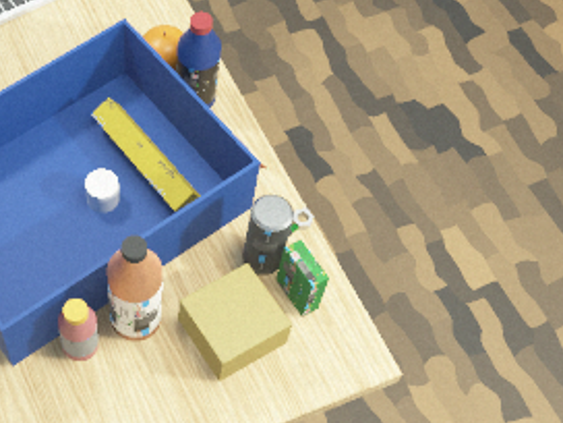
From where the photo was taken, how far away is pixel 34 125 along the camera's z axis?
145.7cm

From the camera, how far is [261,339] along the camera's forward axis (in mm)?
1278

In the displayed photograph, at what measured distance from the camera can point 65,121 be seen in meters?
1.472

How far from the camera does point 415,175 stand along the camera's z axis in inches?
92.68

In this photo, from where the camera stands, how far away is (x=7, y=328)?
46.62 inches

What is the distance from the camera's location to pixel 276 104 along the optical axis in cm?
240.7

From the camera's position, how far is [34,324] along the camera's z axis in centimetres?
122.9
